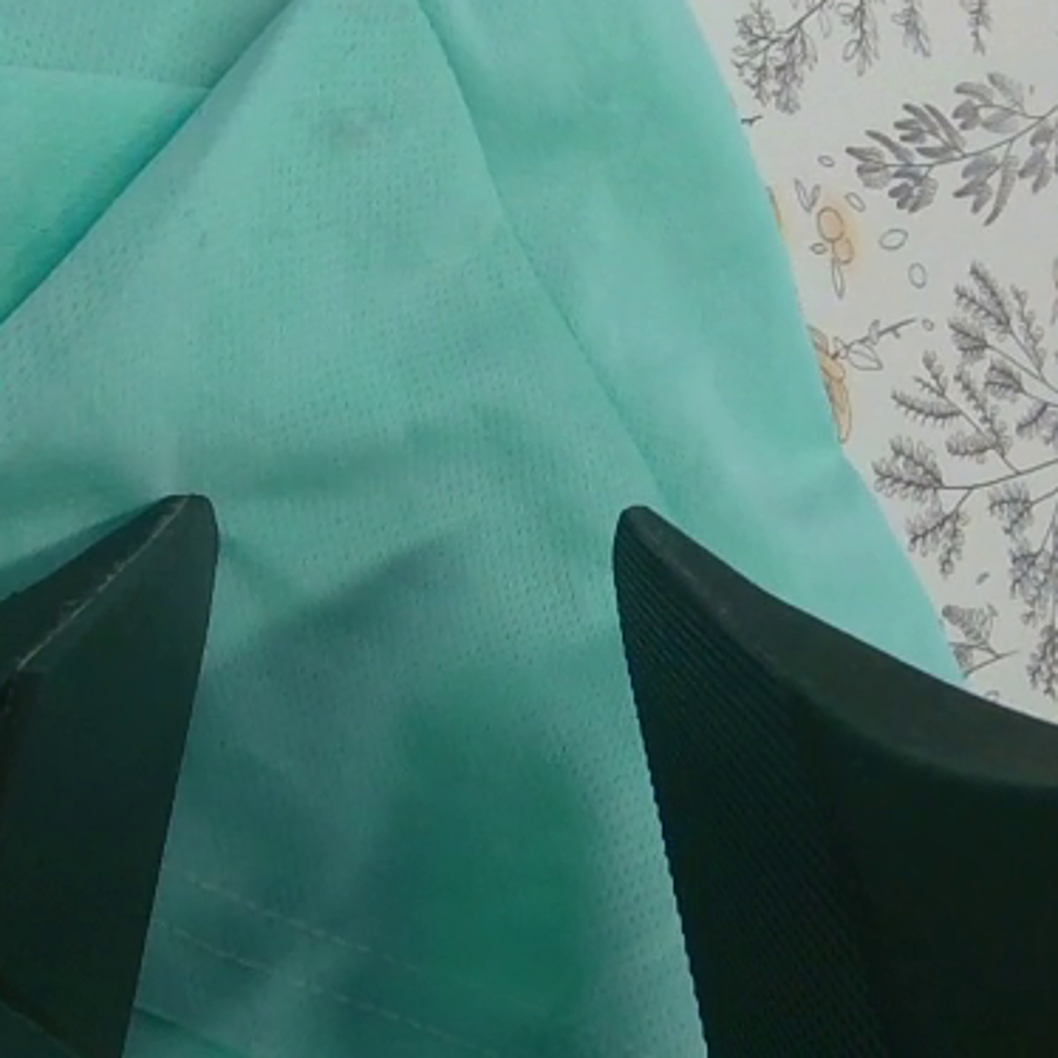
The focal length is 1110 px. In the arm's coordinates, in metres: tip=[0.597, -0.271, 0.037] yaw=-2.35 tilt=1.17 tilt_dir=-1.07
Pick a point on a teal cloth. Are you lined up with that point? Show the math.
Teal cloth: at (256, 145)
Spot straight below the gripper: (348, 530)
Gap right in the image ≈ -0.017 m
Gap up in the image ≈ 0.055 m
Image right, in the arm's axes = (cos(yaw), sin(yaw)) = (cos(-2.35), sin(-2.35)) = (-0.703, -0.711)
Image up, in the arm's axes = (-sin(yaw), cos(yaw)) = (0.711, -0.703)
Move = gap right × image right + gap up × image up = -0.017 × (-0.703, -0.711) + 0.055 × (0.711, -0.703) = (0.051, -0.027) m
Target = tip + move = (0.597, -0.271) + (0.051, -0.027) = (0.648, -0.298) m
Length of the move = √(0.051² + (-0.027)²) = 0.058 m
Lined up (within 0.02 m)? 0.058 ≥ 0.02, so no
